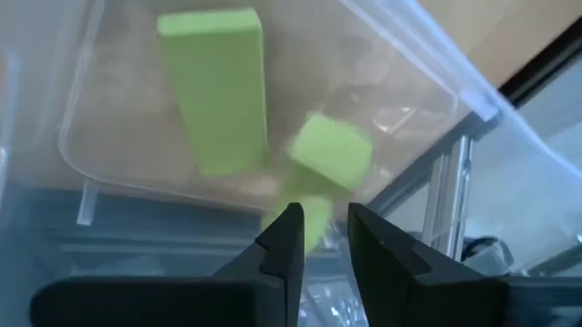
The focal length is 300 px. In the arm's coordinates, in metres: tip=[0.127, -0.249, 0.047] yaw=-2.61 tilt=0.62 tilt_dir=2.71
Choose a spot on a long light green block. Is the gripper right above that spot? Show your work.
Long light green block: pixel (216, 91)
Where the gripper would land: (270, 125)
Offset right in the image: about -0.023 m
Offset up in the image: about 0.037 m
Image right, in the arm's axes = (cos(yaw), sin(yaw)) = (cos(-2.61), sin(-2.61)) = (-0.862, -0.507)
Image up, in the arm's axes = (-sin(yaw), cos(yaw)) = (0.507, -0.862)
Move = offset right * image right + offset up * image up = -0.023 * (-0.862, -0.507) + 0.037 * (0.507, -0.862) = (0.039, -0.020) m
Goal = tip + move = (0.127, -0.249) + (0.039, -0.020) = (0.166, -0.269) m
Distance to move = sqrt(0.039^2 + (-0.020)^2) = 0.044 m
Lined up (within 0.02 m)? 0.044 >= 0.02, so no
